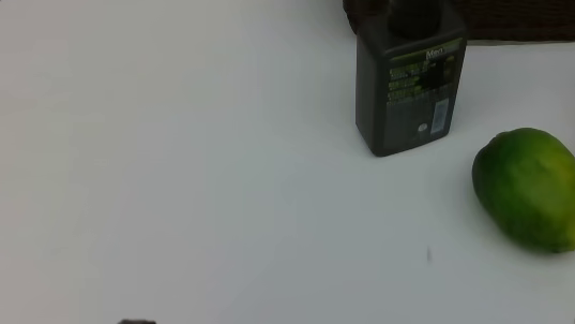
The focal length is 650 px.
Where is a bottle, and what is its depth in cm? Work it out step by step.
Pixel: (412, 45)
Opposite edges: (356, 58), (461, 61)
Size in the image = √((461 - 356)² + (61 - 58)²) = 105 px
Actual size ≈ 5.7 cm
Depth = focal length · actual size / size in the image = 650 · 5.7 / 105 = 35.3 cm
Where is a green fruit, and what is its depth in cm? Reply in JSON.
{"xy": [531, 185], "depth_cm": 33.0}
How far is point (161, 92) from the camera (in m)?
0.443
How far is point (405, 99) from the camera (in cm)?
36.1
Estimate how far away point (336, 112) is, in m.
0.429
